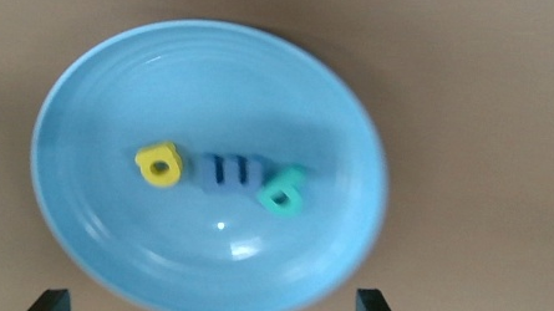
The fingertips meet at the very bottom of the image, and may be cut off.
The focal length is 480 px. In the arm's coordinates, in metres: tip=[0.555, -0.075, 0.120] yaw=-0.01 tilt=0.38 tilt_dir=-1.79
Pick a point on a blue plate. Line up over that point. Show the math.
Blue plate: pixel (187, 251)
Going straight down, the gripper lands at: (243, 128)
Error right in the image ~ -0.039 m
Error up in the image ~ -0.089 m
Image right, in the arm's axes = (cos(yaw), sin(yaw)) = (cos(-0.01), sin(-0.01)) = (1.000, -0.010)
Image up, in the arm's axes = (-sin(yaw), cos(yaw)) = (0.010, 1.000)
Move = error right * image right + error up * image up = -0.039 * (1.000, -0.010) + (-0.089) * (0.010, 1.000) = (-0.040, -0.089) m
New position = tip + move = (0.555, -0.075) + (-0.040, -0.089) = (0.515, -0.164) m
Distance to move = sqrt((-0.040)**2 + (-0.089)**2) = 0.098 m
Already lined up (within 0.02 m)? 0.098 >= 0.02, so no
